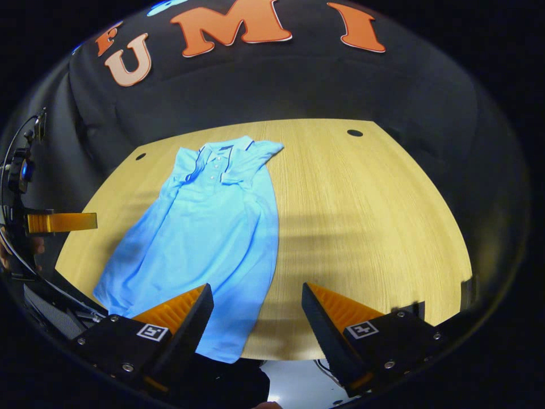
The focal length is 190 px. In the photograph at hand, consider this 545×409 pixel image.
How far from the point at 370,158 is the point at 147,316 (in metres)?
0.52

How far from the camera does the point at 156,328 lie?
57 millimetres

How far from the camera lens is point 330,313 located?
0.296 ft

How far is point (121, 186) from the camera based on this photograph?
465 mm

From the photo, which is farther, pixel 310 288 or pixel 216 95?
pixel 216 95

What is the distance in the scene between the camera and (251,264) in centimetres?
24.8

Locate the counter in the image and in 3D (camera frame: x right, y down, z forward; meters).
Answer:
(372, 227), at (0.169, 0.042, 0.272)

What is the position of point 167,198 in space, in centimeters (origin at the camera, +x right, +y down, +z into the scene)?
(-23.5, -1.7, 35.9)

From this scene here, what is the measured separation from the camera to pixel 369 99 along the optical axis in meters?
0.49

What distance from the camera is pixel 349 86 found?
459 millimetres

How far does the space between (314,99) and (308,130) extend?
15.7 cm

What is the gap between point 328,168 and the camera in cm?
38.9

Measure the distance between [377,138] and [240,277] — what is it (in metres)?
0.58

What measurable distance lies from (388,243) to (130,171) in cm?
79.7

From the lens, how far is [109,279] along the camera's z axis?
22.1cm

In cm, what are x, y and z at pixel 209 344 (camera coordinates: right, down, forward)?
(-7.7, 21.2, 16.1)

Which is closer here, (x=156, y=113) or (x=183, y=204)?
(x=183, y=204)

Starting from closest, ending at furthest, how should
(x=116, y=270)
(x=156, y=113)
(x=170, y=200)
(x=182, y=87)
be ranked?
(x=116, y=270), (x=170, y=200), (x=182, y=87), (x=156, y=113)
